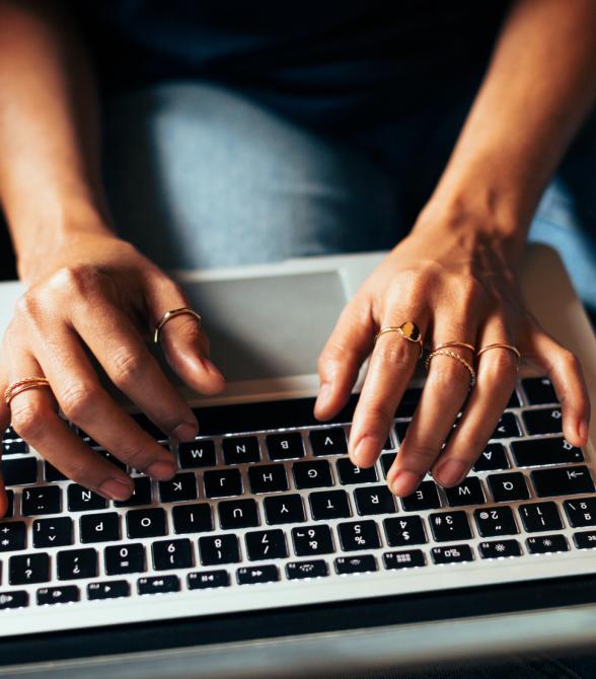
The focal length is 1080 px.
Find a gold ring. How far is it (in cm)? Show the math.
Pixel: (457, 359)
Edges: (432, 352), (475, 374)
Size in the image = sqrt((475 - 432)^2 + (374 - 352)^2) = 48 px
True size: about 2.0 cm
Depth = focal length * true size / size in the image = 1080 * 2.0 / 48 = 45.0 cm
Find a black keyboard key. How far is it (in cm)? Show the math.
Pixel: (544, 452)
Edges: (512, 451), (583, 454)
Size in the image = sqrt((583 - 512)^2 + (454 - 451)^2) = 71 px
True size: about 3.0 cm
Depth = focal length * true size / size in the image = 1080 * 3.0 / 71 = 45.6 cm
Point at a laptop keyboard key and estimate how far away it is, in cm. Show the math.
Pixel: (563, 481)
Edges: (533, 482), (592, 480)
Size in the image = sqrt((592 - 533)^2 + (482 - 480)^2) = 59 px
True size: about 2.4 cm
Depth = focal length * true size / size in the image = 1080 * 2.4 / 59 = 43.9 cm
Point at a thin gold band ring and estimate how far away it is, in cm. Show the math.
Pixel: (173, 315)
Edges: (153, 333), (193, 309)
Size in the image = sqrt((193 - 153)^2 + (333 - 309)^2) = 47 px
True size: about 1.9 cm
Depth = focal length * true size / size in the image = 1080 * 1.9 / 47 = 43.7 cm
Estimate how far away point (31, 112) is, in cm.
55.8
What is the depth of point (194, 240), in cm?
56.3
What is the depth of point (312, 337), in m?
0.48
